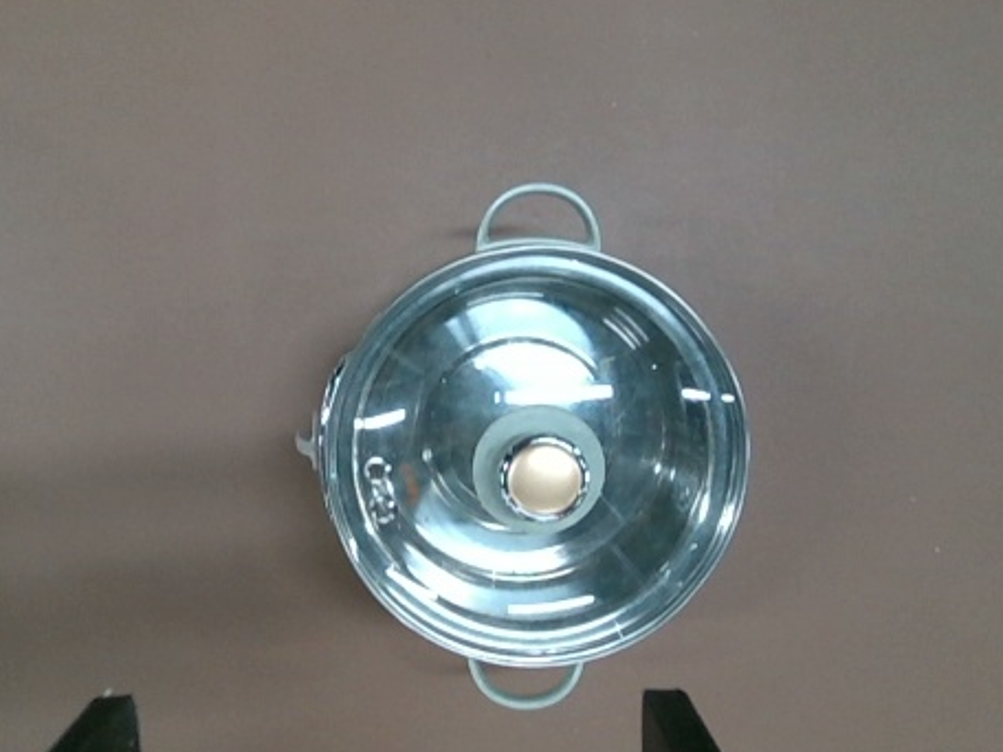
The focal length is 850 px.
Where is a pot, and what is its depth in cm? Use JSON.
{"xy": [526, 447], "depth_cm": 43.5}
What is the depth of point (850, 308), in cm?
60.4
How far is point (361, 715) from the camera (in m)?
0.632
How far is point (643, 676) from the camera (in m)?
0.628
